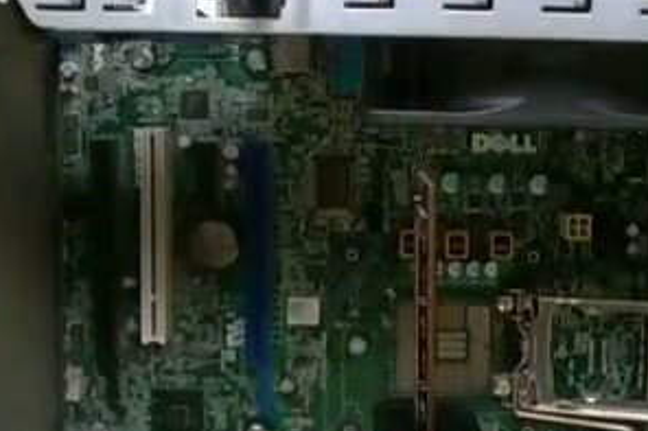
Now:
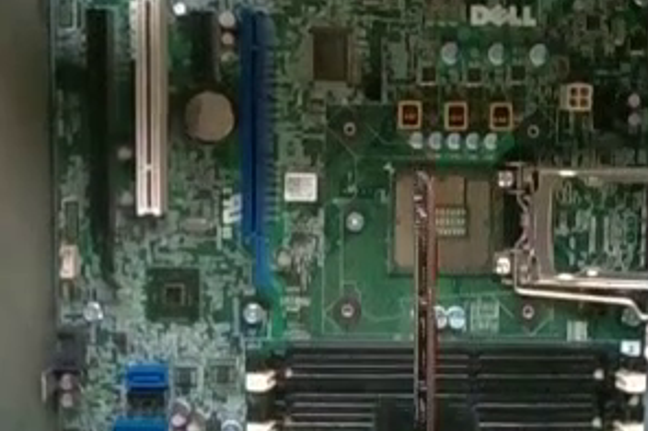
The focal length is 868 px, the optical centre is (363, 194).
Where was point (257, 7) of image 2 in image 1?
[260, 136]
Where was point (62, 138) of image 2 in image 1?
[67, 264]
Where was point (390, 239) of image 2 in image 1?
[392, 363]
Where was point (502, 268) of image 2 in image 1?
[502, 390]
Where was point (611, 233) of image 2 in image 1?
[610, 355]
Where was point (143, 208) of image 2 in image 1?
[148, 337]
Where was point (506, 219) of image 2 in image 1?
[506, 344]
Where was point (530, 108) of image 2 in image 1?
[530, 233]
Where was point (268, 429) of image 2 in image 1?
out of view
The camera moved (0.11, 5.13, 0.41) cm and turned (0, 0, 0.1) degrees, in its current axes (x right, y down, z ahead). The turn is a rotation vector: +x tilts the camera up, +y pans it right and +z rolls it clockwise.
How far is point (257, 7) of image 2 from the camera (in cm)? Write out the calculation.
Match in image 1: (260, 136)
Lens distortion: small
Corrected for the turn = (260, 136) rotated by (0, 0, -0.1) degrees = (260, 136)
Shift in y = 136 - 7 = 129 px
Pixels from centre = 136 - 194 = -58 px
Depth = (focal length * move down - pixels from centre * move ahead) / shift = (868 * 5.13 - (-58) * 0.41) / 129 = (4452.84 - (-23.78)) / 129 = 4476.62 / 129 = 34.7 cm
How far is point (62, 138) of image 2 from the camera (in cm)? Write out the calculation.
Match in image 1: (67, 264)
Lens distortion: small
Corrected for the turn = (67, 264) rotated by (0, 0, -0.1) degrees = (67, 265)
Shift in y = 265 - 138 = 127 px
Pixels from centre = 265 - 194 = 71 px
Depth = (focal length * move down - pixels from centre * move ahead) / shift = (868 * 5.13 - 71 * 0.41) / 127 = (4452.84 - 29.11) / 127 = 4423.73 / 127 = 34.8 cm
